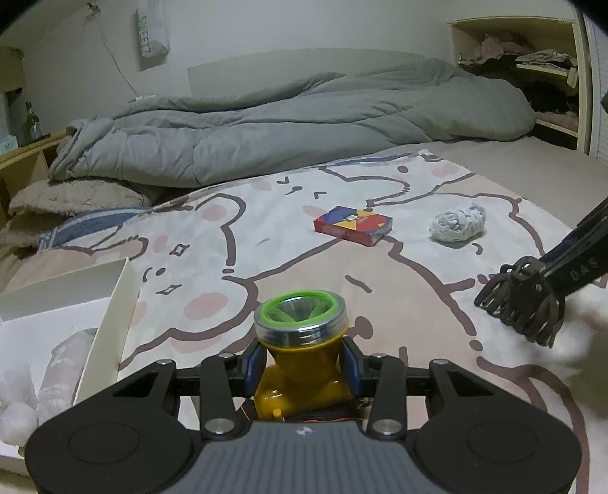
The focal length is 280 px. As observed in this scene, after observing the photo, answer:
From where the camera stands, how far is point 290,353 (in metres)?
0.129

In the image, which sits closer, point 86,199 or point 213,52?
point 86,199

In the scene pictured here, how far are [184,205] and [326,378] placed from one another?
45.7 centimetres

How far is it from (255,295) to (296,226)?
149mm

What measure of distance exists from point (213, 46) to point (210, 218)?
3.210 feet

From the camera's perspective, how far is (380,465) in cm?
4.8

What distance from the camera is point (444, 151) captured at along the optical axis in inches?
27.29

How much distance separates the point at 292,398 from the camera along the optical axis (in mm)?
142

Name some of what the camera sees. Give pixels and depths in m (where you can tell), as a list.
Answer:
- clip (521,304)
- yellow flashlight (300,315)
- open white box (114,304): 0.242 m
- grey duvet (266,125): 0.681 m

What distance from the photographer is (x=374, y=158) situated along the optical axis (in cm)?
63.6

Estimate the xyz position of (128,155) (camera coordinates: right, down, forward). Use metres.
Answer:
(-0.425, -0.298, 0.549)

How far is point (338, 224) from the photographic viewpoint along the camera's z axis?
35.8 cm

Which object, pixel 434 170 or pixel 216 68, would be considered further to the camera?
pixel 216 68

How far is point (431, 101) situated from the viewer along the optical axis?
74.4 centimetres

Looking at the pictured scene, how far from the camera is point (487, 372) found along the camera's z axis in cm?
16.9

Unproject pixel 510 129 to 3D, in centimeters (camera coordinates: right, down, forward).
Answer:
(79.8, -57.5, 76.4)

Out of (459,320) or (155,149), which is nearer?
(459,320)

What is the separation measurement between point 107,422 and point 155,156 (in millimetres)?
695
